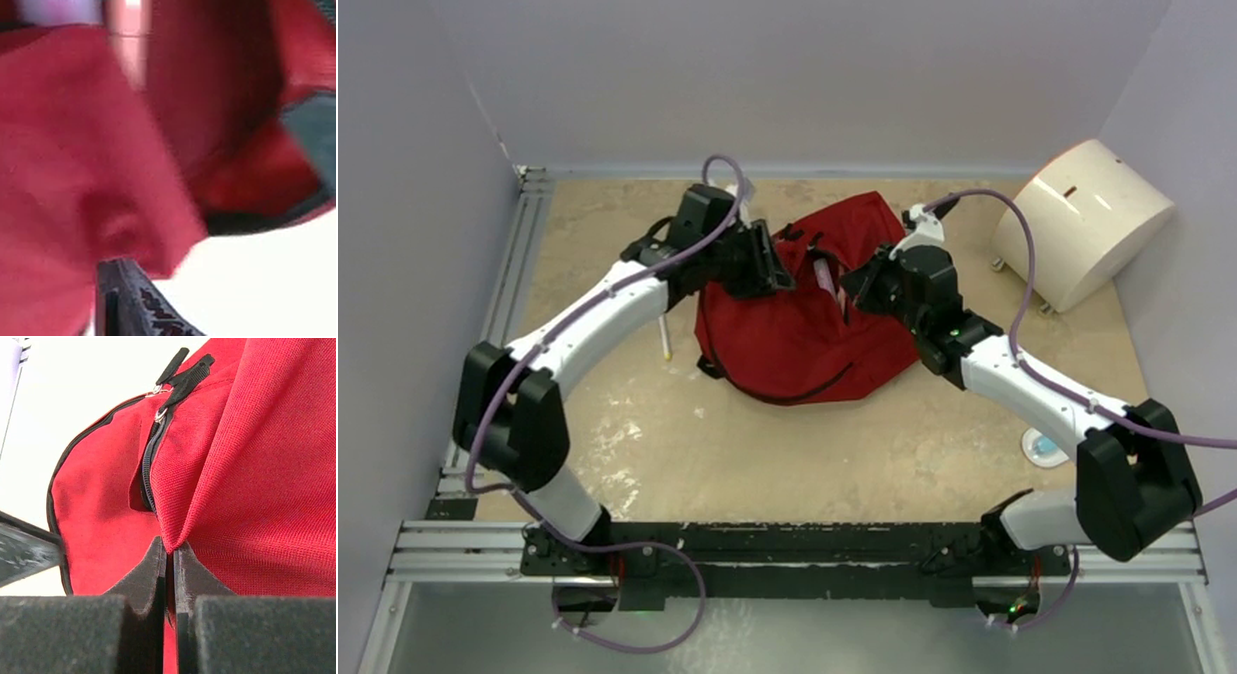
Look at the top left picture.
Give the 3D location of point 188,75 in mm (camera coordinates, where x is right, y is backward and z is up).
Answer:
(6, -272, 34)

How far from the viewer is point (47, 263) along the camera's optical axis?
0.270 meters

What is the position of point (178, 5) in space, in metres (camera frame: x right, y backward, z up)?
(0.003, -0.263, 0.058)

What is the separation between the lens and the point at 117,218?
25.8cm

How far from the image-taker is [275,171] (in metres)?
0.236

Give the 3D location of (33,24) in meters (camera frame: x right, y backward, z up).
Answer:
(-0.041, -0.214, 0.043)

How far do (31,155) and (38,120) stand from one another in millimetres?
18

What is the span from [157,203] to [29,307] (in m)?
0.071

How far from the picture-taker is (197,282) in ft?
1.528

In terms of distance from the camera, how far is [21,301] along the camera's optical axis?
274 millimetres

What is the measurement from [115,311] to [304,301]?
18.08 inches

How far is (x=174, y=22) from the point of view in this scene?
26.6cm

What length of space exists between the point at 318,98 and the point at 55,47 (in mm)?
77

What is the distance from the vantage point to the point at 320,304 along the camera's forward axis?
578 millimetres

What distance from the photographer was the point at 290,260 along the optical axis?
53.5 centimetres

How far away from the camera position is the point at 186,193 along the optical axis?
25.3 cm
